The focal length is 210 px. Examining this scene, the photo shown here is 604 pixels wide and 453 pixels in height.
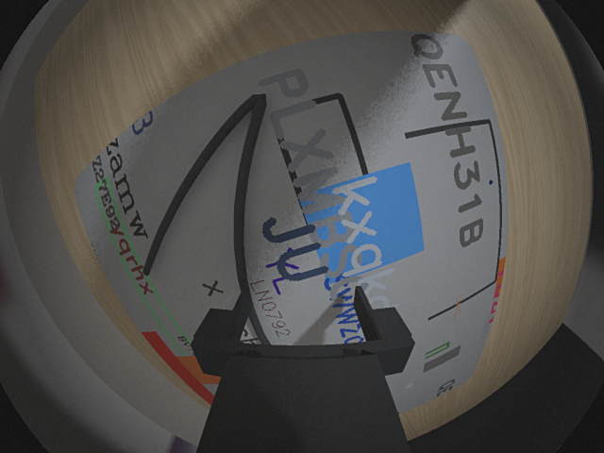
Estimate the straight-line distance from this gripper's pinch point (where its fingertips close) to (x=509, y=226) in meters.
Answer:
0.17

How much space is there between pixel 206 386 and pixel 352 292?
0.18 metres

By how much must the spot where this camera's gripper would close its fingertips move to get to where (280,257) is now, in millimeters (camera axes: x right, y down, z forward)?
(-12, -23, 1)

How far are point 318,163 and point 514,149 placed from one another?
16.2 cm

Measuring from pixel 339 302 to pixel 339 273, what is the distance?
2.2cm

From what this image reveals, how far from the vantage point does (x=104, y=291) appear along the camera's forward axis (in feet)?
0.42

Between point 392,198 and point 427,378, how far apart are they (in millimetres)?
212

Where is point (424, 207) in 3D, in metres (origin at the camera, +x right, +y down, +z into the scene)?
(0.072, -0.011, 0.110)

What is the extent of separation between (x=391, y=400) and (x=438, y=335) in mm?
148

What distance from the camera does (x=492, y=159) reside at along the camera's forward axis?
10.0 cm

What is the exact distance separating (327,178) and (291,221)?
0.095 feet

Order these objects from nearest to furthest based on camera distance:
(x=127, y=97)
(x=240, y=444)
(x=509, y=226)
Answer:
1. (x=240, y=444)
2. (x=127, y=97)
3. (x=509, y=226)

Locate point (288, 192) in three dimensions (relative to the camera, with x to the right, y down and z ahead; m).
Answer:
(-0.007, -0.017, 0.108)

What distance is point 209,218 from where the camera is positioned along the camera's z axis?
0.364ft

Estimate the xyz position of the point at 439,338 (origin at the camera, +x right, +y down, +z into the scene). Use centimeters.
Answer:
(12.3, 10.0, 14.3)

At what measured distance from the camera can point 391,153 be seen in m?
0.10

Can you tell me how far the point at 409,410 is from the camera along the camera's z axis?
0.19m

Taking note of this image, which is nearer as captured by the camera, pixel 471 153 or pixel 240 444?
pixel 240 444

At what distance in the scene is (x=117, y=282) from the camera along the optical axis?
12.4 cm

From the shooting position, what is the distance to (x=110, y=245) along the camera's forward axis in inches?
4.54

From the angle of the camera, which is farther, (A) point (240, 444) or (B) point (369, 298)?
(B) point (369, 298)

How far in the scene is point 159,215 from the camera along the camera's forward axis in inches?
4.32

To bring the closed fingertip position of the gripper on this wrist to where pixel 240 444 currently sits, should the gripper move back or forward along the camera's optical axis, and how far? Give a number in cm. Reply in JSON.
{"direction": "back", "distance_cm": 8.8}

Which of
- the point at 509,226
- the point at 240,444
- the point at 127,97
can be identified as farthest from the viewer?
the point at 509,226

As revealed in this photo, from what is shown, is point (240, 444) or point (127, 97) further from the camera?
point (127, 97)

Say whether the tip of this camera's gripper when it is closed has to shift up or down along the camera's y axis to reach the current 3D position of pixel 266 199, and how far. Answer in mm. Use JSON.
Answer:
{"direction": "up", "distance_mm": 54}

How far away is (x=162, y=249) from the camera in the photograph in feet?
0.38
